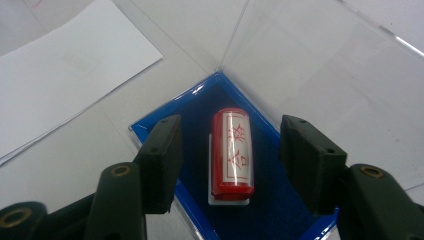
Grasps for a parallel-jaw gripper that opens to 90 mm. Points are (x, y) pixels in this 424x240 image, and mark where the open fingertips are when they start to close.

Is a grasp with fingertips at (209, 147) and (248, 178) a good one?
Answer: No

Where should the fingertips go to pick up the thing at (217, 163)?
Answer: [[193, 161], [264, 163]]

